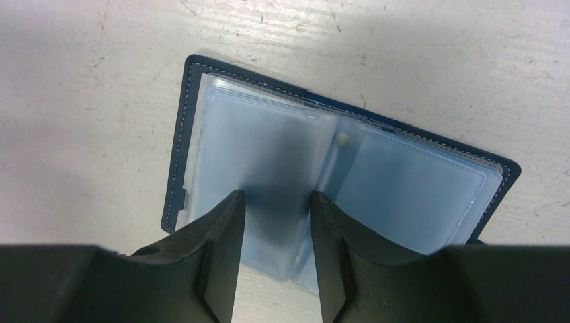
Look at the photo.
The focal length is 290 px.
**Question:** Tell me the distance from the camera to the spot at (327, 276). Use millimeters. A rough figure will do.
**Answer:** about 92mm

**Question:** Tell me the distance from the camera to the spot at (341, 33). Use millimeters. A rough figure will do.
**Answer:** about 126mm

**Question:** Tell me the distance from the camera to the spot at (499, 149). Use millimeters. A rough figure will do.
**Answer:** about 131mm

**Question:** Tell me the distance from the camera to the spot at (427, 262). Use millimeters. A rough figure will do.
**Answer:** about 37mm

**Question:** Tell me the distance from the camera to the spot at (169, 46). Use millimeters. A rough figure will do.
**Answer:** about 139mm

**Question:** Tell me the distance from the camera to the spot at (212, 32). Use millimeters. A rough figure will do.
**Answer:** about 134mm

**Question:** Give me the depth of the spot at (359, 23). Use millimeters. A rough figure will do.
**Answer:** about 123mm

**Question:** Estimate the true distance between the spot at (169, 46) and the spot at (341, 33). Use millimeters. A rough figure will do.
**Answer:** about 81mm

